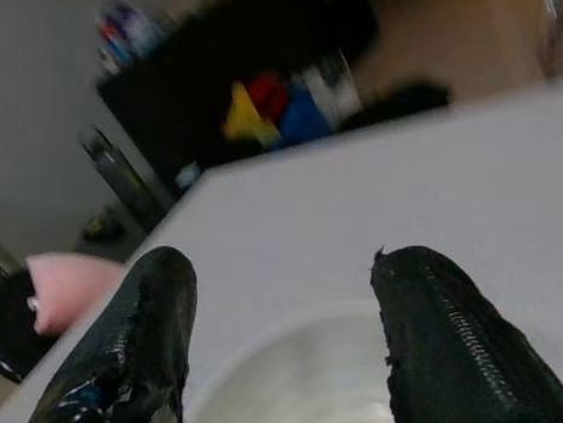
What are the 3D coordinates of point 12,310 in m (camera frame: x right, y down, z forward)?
(-0.506, 0.186, 0.900)

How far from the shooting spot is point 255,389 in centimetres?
27.1

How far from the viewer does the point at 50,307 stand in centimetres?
88.8

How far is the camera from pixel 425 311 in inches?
3.06

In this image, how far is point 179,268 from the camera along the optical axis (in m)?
0.085

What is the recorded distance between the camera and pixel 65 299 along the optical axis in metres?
0.899

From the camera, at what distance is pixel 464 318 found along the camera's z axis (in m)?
0.071

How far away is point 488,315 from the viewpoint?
0.234 feet

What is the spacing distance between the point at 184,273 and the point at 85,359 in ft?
0.091

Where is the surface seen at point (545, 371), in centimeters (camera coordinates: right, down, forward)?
(3.3, 2.0, 6.3)

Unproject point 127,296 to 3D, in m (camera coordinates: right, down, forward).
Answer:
(-0.024, 0.013, 0.076)

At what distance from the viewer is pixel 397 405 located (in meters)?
0.086

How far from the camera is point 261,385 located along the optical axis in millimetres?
271
